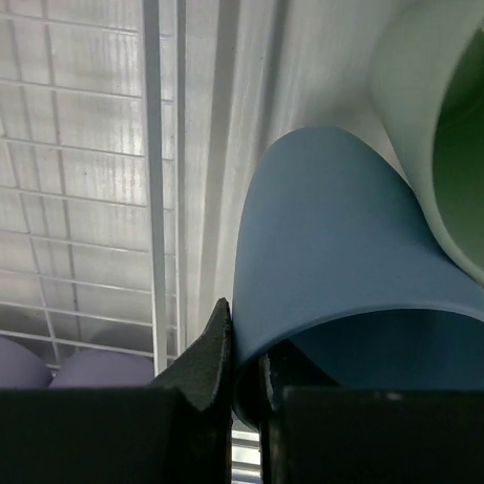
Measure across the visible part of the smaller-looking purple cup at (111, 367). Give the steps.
Real size ≈ 5.7 cm
Edge pixels: (61, 367), (152, 367)
Size in the image = 152 - 61 = 91 px
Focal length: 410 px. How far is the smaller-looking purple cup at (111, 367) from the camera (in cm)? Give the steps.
Distance from the camera = focal length × real size / size in the image = 410 × 5.7 / 91 = 25.7 cm
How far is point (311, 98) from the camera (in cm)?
20.3
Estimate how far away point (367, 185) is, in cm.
12.8
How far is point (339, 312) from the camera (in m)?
0.091
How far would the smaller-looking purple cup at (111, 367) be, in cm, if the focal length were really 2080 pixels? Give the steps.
Distance from the camera = focal length × real size / size in the image = 2080 × 5.7 / 91 = 130.3 cm
